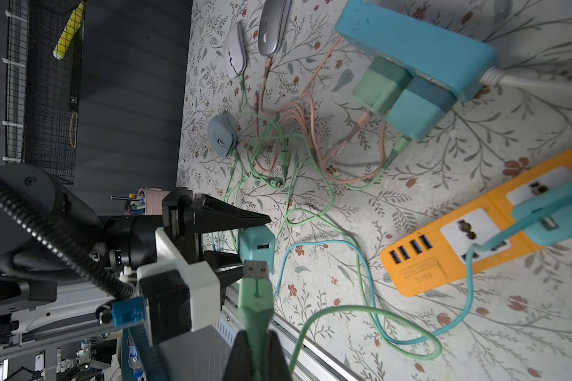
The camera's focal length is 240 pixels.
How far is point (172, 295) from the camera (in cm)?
13.7
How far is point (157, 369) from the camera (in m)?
0.765
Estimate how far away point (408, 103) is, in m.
0.241
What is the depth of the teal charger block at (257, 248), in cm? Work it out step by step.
True span ~ 3.5 cm
Edges: (238, 247), (274, 249)
Span in pixels = sqrt((274 - 238)**2 + (249 - 247)**2) = 36 px
Distance from the camera = focal length * true span / span in pixels = 240 * 3.5 / 36 = 23.3 cm
